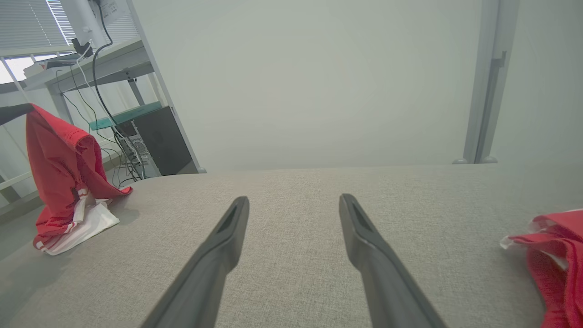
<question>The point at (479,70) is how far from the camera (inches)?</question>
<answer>20.3</answer>
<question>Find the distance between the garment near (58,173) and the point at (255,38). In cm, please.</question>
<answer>57.5</answer>
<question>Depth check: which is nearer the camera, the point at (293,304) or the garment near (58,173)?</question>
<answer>point at (293,304)</answer>
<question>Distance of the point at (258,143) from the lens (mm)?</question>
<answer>834</answer>
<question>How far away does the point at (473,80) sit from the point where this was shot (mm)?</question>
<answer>530</answer>
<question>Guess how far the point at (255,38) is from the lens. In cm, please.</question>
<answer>65.1</answer>
